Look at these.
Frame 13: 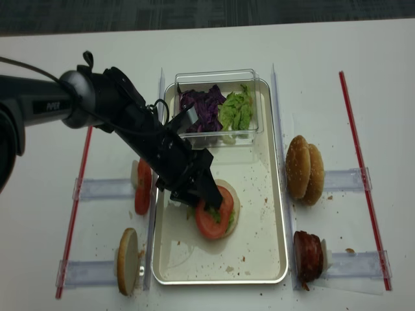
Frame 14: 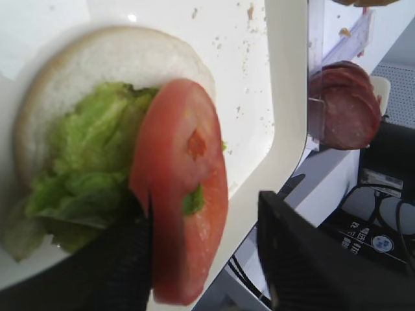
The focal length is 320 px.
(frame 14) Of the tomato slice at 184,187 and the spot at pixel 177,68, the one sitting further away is the spot at pixel 177,68.
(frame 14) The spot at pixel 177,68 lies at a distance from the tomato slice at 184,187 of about 0.055 m.
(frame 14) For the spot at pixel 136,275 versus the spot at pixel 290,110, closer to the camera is the spot at pixel 136,275.
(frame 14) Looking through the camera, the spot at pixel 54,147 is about 0.105 m away.
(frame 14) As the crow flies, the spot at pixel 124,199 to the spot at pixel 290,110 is 0.168 m.
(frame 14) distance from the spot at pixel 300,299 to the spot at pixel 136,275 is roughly 0.041 m
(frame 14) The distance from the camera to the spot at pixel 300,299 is 0.072 m.
